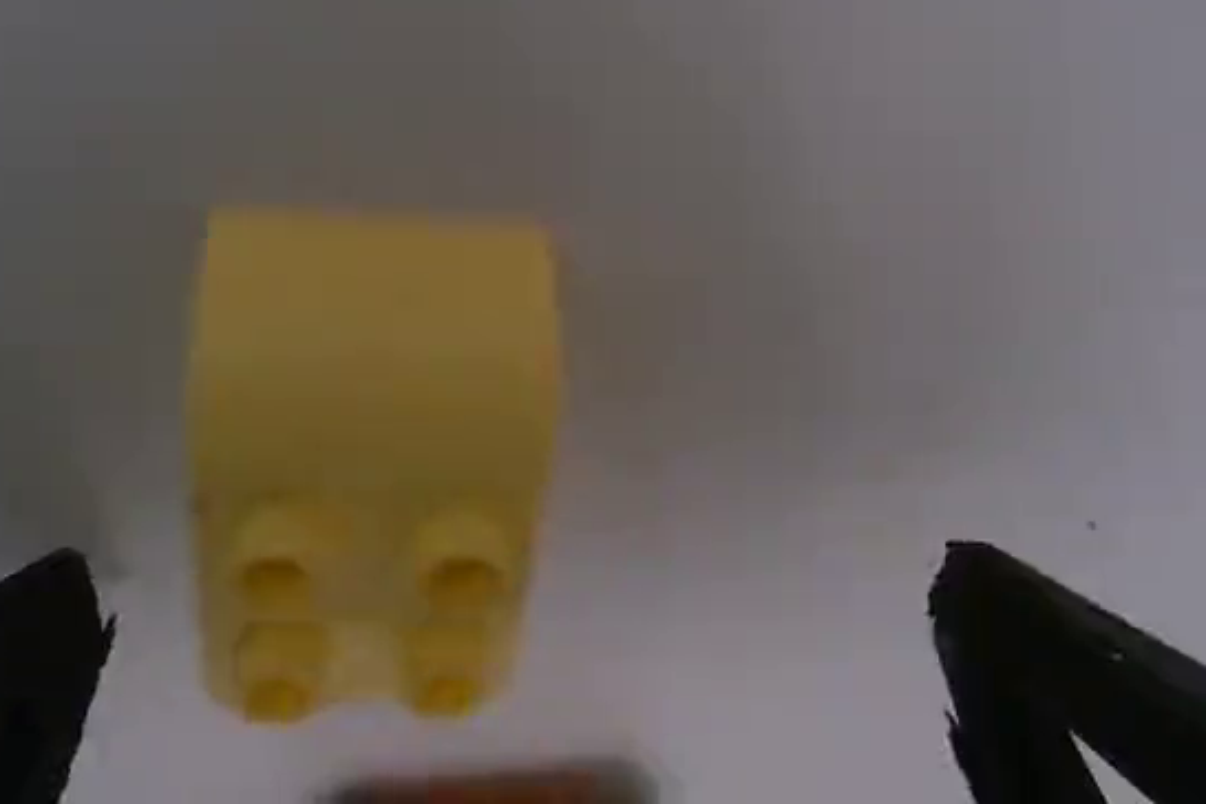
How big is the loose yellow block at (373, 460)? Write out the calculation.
Physical size ≈ 5.0 cm
Endpoints: (373, 215), (373, 699)
Size in the image = 699 - 215 = 484 px
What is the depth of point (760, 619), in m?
0.13
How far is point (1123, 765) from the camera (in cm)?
6.7
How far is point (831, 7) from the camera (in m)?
0.08
